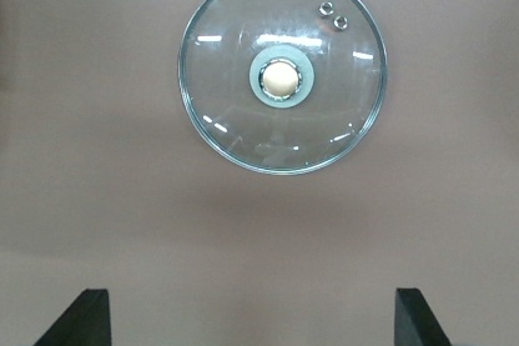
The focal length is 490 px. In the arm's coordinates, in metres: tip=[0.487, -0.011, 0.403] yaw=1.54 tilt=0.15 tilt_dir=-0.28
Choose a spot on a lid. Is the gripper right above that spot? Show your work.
Lid: at (282, 70)
Spot straight below the gripper: (288, 93)
Offset right in the image ≈ -0.006 m
Offset up in the image ≈ 0.026 m
Image right, in the arm's axes = (cos(yaw), sin(yaw)) = (cos(1.54), sin(1.54)) = (0.031, 1.000)
Image up, in the arm's axes = (-sin(yaw), cos(yaw)) = (-1.000, 0.031)
Move = offset right × image right + offset up × image up = -0.006 × (0.031, 1.000) + 0.026 × (-1.000, 0.031) = (-0.026, -0.005) m
New position = tip + move = (0.487, -0.011) + (-0.026, -0.005) = (0.461, -0.016) m
Distance to move = √((-0.026)² + (-0.005)²) = 0.026 m
Lined up (within 0.02 m)? 0.026 ≥ 0.02, so no
